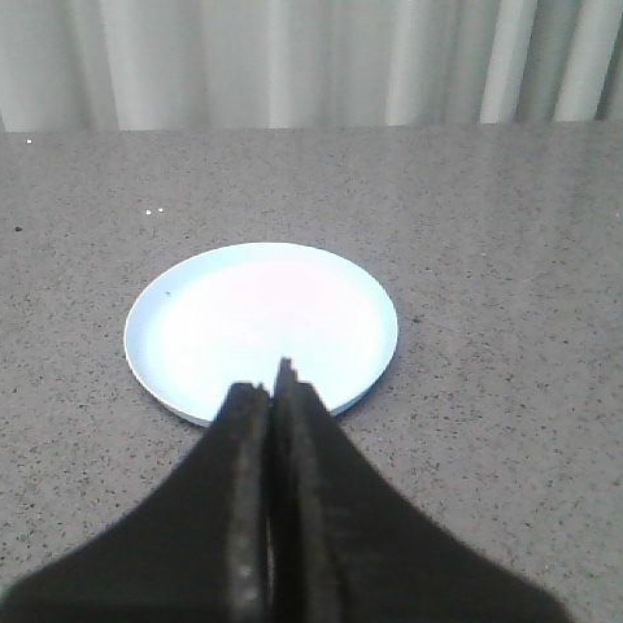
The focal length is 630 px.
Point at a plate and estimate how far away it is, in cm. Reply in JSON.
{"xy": [217, 321], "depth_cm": 46.0}
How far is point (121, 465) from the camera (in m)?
0.36
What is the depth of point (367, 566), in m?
0.06
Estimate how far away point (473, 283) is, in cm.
48.6
